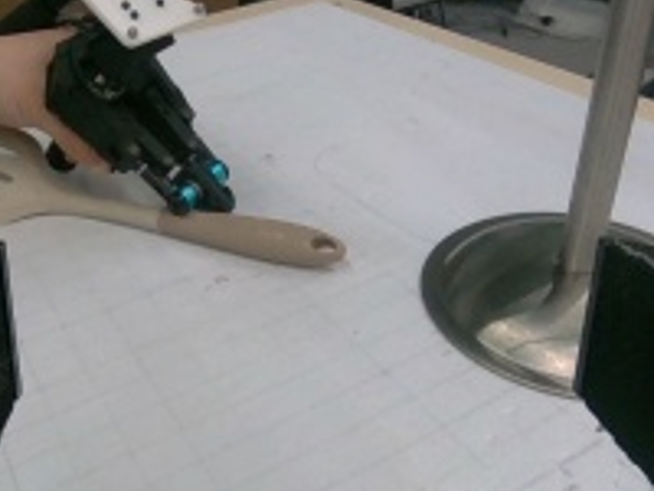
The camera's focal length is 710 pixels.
**Which is closer to where the photo was taken from, point column 168, row 466 or point column 148, row 116?**
Point column 168, row 466

**Along the viewing direction, how far away is point column 518, row 443?**
299 millimetres

**Which is further off, point column 60, row 224 or point column 462, row 106?**
Point column 462, row 106

**Say how far point column 518, row 443 is from point column 31, row 14.**
376 millimetres

**what is distance between point column 168, row 466 and point column 148, row 116**
229 millimetres

**Looking at this photo, what's the depth of point column 116, row 260?**
412 millimetres

**Report the depth value at point column 31, row 14.**
435 millimetres

**Estimate the real-world distance between point column 462, row 106 and point column 116, row 260.**
302 millimetres

